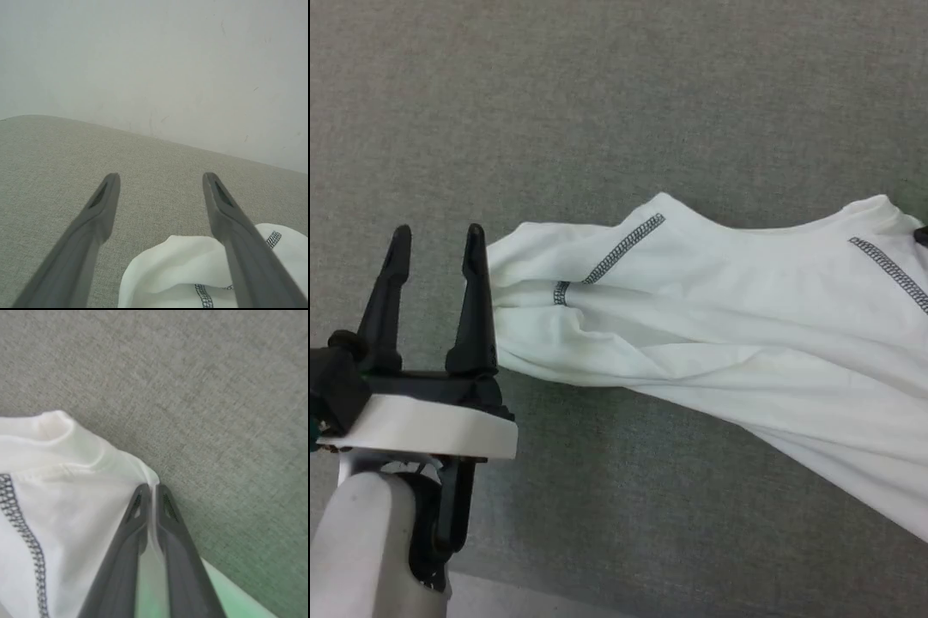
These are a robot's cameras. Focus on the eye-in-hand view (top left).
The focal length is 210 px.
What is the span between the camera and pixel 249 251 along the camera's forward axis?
0.063m

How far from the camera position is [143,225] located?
0.224 meters

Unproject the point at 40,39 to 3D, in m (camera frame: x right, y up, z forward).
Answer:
(-0.279, 0.280, 0.520)

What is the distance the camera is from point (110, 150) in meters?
0.354

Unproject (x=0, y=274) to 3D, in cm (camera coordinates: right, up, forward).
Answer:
(-12.2, -9.5, 17.1)

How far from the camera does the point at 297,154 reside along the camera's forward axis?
0.552 meters

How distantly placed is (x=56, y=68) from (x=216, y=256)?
1.896 feet

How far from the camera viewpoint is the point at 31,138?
0.357 m

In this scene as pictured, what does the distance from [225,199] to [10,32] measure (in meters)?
0.664

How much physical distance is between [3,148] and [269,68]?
1.759ft

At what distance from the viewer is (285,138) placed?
53.4 centimetres

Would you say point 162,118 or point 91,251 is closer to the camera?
point 91,251

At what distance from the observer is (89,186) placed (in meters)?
0.268

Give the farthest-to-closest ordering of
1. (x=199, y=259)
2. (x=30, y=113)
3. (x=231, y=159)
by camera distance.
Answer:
(x=30, y=113) > (x=231, y=159) > (x=199, y=259)

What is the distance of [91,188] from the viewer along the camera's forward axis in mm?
265

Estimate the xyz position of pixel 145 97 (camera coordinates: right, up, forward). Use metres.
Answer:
(-0.022, 0.146, 0.551)

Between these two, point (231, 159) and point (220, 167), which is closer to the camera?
point (220, 167)

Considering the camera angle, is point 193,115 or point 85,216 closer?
point 85,216

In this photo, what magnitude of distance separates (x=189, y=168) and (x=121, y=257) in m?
0.183

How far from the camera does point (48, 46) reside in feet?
1.723

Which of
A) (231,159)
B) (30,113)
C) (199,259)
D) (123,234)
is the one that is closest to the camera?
(199,259)

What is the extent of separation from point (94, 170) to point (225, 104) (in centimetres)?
37.4

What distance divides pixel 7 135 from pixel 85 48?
28.3 centimetres
